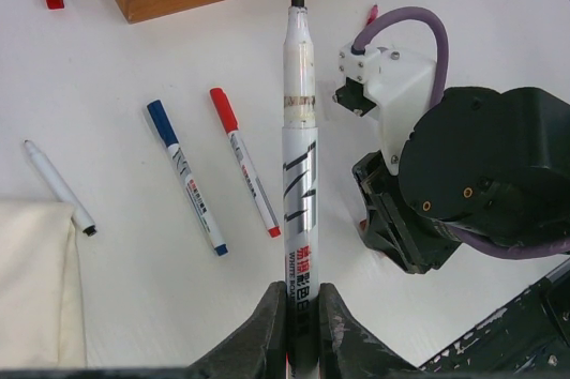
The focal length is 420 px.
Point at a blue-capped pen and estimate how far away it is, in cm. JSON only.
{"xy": [188, 180], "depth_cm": 34.0}
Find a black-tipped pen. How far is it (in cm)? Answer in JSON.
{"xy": [299, 141], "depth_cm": 10.8}
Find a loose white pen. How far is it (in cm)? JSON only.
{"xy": [59, 186], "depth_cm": 30.5}
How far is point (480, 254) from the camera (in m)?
0.450
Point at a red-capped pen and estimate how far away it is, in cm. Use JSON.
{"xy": [245, 162], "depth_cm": 36.2}
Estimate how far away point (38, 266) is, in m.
0.281
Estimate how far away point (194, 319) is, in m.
0.328
